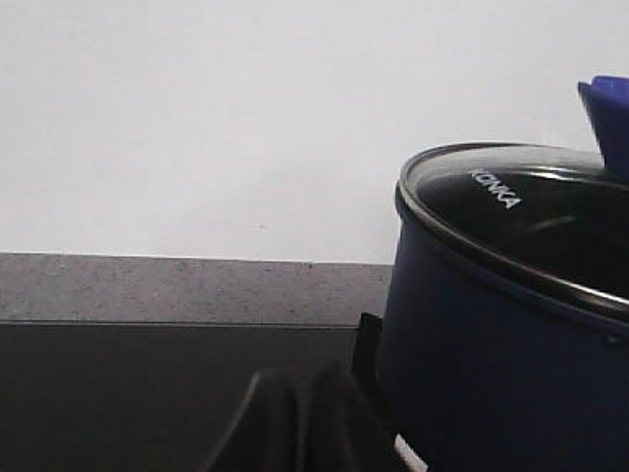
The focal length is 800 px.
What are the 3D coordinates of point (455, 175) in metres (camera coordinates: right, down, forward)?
(0.054, -0.023, 0.307)

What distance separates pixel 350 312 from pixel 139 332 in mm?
136

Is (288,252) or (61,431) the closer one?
(61,431)

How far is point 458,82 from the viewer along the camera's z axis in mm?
549

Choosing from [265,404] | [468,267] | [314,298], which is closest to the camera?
[265,404]

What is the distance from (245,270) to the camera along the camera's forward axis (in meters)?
0.554

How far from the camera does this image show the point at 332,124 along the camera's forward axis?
0.545m

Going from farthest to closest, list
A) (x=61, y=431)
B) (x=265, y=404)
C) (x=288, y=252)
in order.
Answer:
(x=288, y=252), (x=61, y=431), (x=265, y=404)

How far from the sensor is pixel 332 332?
1.596 ft

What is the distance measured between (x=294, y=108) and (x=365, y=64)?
0.055m

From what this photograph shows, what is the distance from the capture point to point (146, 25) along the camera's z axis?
1.609 ft

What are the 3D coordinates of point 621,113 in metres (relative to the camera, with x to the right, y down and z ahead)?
(0.100, -0.040, 0.263)

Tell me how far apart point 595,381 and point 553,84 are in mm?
367

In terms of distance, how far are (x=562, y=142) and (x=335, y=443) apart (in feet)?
1.741

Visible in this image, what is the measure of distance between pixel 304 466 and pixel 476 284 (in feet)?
0.520

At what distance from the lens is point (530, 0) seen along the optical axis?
1.758 feet

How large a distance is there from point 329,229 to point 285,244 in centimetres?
3.4

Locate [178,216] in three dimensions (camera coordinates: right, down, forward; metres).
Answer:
(-0.093, -0.013, 0.549)

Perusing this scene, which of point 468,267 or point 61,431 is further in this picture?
point 61,431

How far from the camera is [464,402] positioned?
0.882 feet

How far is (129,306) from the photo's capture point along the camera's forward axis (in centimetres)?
49.1

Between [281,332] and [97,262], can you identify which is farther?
[97,262]

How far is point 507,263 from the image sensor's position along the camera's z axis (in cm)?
24.3
